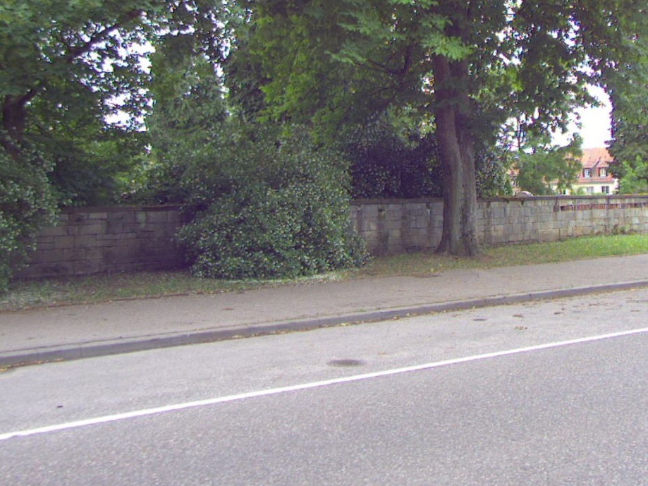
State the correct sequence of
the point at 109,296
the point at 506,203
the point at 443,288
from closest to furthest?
the point at 109,296 < the point at 443,288 < the point at 506,203

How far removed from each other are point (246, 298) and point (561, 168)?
61255 millimetres

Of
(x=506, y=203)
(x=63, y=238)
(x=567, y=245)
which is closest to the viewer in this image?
(x=63, y=238)

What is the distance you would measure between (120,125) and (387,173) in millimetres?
6912

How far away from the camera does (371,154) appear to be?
62.1 feet

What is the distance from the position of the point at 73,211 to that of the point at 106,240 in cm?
84

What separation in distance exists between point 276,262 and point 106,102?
611cm

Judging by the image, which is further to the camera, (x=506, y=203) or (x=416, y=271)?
(x=506, y=203)

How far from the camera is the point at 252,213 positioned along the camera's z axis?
1293 cm

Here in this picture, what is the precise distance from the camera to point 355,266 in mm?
13648

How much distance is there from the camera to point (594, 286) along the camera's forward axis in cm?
1197

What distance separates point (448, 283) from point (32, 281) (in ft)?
22.6

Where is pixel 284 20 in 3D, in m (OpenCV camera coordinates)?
(-0.77, -4.12, 13.08)

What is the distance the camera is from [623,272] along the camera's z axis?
12.9 m

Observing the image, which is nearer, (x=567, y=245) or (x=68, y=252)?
(x=68, y=252)

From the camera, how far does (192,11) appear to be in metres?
8.79

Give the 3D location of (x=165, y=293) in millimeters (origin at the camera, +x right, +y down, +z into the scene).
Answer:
(-2361, 716, 10383)

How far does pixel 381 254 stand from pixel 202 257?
15.3 ft

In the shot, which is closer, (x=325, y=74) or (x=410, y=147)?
(x=410, y=147)

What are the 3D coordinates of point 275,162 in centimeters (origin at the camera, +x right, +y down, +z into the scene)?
(-92, -147, 1314)

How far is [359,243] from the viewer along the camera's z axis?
47.6ft

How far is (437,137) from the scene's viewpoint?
1624cm

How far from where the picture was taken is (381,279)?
12.0m
